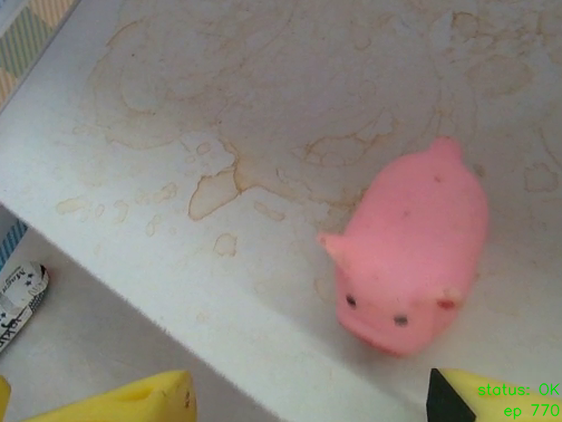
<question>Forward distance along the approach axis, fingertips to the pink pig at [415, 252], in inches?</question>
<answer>0.5 inches</answer>
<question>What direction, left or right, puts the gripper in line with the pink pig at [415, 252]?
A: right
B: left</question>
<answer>A</answer>
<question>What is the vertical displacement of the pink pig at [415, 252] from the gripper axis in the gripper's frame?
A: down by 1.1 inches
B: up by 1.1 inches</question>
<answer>B</answer>
